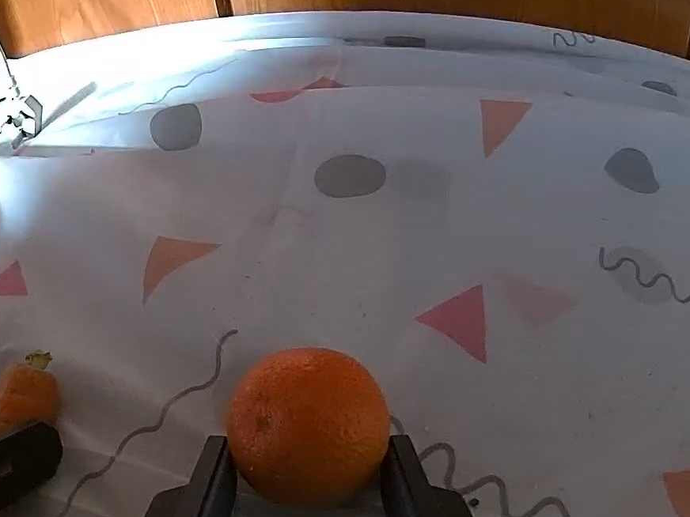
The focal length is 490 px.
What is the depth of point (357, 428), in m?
0.102
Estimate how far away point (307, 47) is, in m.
0.304
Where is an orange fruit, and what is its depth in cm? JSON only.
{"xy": [306, 422], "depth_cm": 10.1}
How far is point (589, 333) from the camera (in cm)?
13.9
